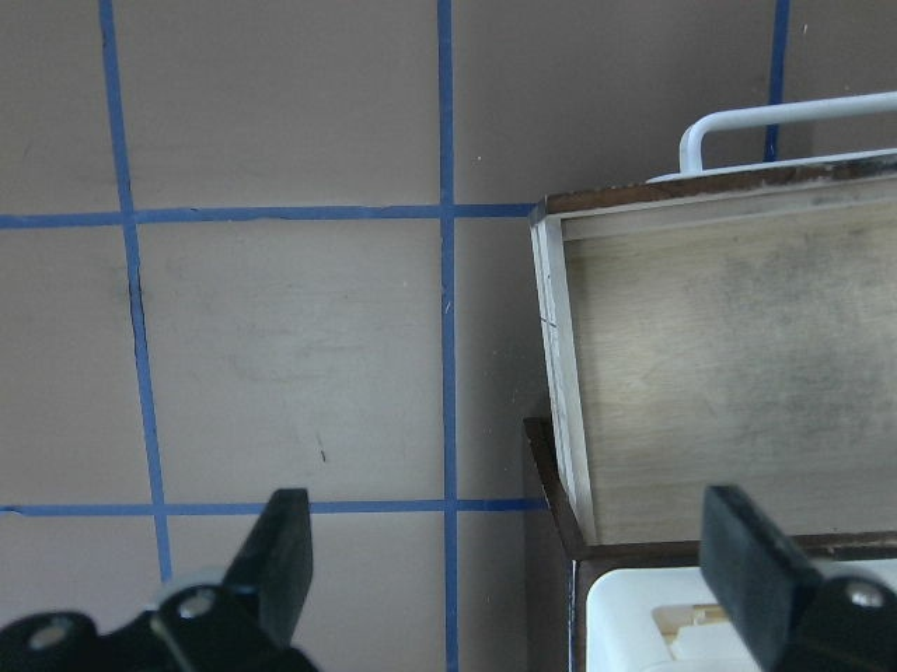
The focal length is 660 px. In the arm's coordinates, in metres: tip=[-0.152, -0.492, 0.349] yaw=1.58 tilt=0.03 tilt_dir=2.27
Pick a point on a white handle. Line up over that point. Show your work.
White handle: pixel (873, 104)
Where the gripper would land: (475, 299)
Gap right in the image ≈ 0.208 m
Gap up in the image ≈ 0.119 m
Image right, in the arm's axes = (cos(yaw), sin(yaw)) = (cos(1.58), sin(1.58)) = (-0.009, 1.000)
Image up, in the arm's axes = (-sin(yaw), cos(yaw)) = (-1.000, -0.009)
Move = gap right × image right + gap up × image up = 0.208 × (-0.009, 1.000) + 0.119 × (-1.000, -0.009) = (-0.121, 0.207) m
Goal = tip + move = (-0.152, -0.492) + (-0.121, 0.207) = (-0.273, -0.285) m
Length of the move = √((-0.121)² + 0.207²) = 0.240 m
Lined up to begin with (within 0.02 m)? 0.240 ≥ 0.02, so no
